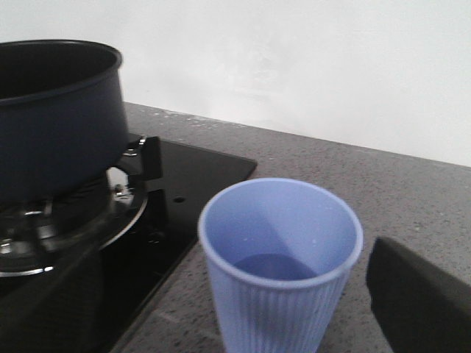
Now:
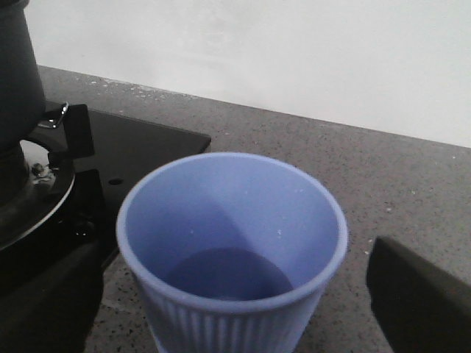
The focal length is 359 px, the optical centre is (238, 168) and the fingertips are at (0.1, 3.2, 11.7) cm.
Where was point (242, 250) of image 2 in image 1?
[284, 255]
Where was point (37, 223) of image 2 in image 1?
[120, 232]
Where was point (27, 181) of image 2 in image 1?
[111, 198]
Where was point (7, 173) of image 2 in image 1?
[98, 192]
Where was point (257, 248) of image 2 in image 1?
[296, 255]
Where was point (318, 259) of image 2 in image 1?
[341, 261]
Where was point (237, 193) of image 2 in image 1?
[280, 210]
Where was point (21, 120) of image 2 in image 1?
[112, 151]
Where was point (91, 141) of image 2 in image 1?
[161, 166]
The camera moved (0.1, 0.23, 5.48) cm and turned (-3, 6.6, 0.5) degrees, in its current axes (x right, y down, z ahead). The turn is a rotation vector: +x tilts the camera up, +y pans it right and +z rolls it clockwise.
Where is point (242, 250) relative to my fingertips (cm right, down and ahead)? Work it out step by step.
Same point in image 1: (284, 255)
Lens distortion: small
Corrected for the turn = (284, 255) rotated by (3, -6.6, -0.5) degrees = (243, 234)
Disparity in y = 234 − 250 = -16 px
Pixels from centre = 234 − 168 = 66 px
Depth = (focal length × move down − pixels from centre × move ahead) ÷ disparity = (359 × 0.23 − 66 × 5.48) ÷ (-16) = (82.57 − 361.68) ÷ (-16) = -279.11 ÷ (-16) = 17.4 cm
Right of the camera = (x − centre x) × depth ÷ focal length = (242 − 238) × 17.4 ÷ 359 = 0.2 cm
Down from the camera = (y − centre y) × depth ÷ focal length = (250 − 168) × 17.4 ÷ 359 = 4.0 cm
From the fingertips = (right, down, depth) − fingertips = (0.2, 4.0, 17.4) − (0.1, 3.2, 11.7) = (0.1, 0.8, 5.7) cm
Would closing now pinch that exact spot? no
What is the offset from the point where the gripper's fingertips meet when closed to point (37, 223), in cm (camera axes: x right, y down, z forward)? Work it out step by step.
Same point in image 1: (120, 232)
Lens distortion: small
Corrected for the turn = (120, 232) rotated by (3, -6.6, -0.5) degrees = (74, 216)
Disparity in x = 74 − 37 = 37 px
Pixels from centre = 74 − 238 = -164 px
Depth = (focal length × move right − pixels from centre × move ahead) ÷ disparity = (359 × 0.1 − (-164) × 5.48) ÷ 37 = (35.9 − (-898.72)) ÷ 37 = 934.62 ÷ 37 = 25.3 cm
Right of the camera ≈ -14.0 cm
Down from the camera ≈ 3.8 cm
From the fingertips = (right, down, depth) − fingertips = (-14.0, 3.8, 25.3) − (0.1, 3.2, 11.7) = (-14.1, 0.6, 13.6) cm
Would closing now pinch that exact spot? no
